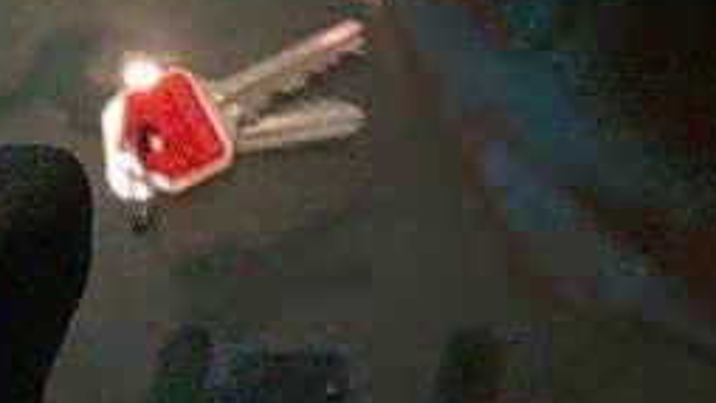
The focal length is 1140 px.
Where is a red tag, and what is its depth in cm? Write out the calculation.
Location: (181, 139)
Edge pixels: (150, 89), (197, 183)
Size in the image = sqrt((197 - 150)^2 + (183 - 89)^2) = 105 px
Physical size ≈ 1.7 cm
Distance from the camera = focal length * physical size / size in the image = 1140 * 1.7 / 105 = 18.5 cm
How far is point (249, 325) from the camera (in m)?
0.181
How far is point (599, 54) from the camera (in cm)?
19.9
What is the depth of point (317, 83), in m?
0.193
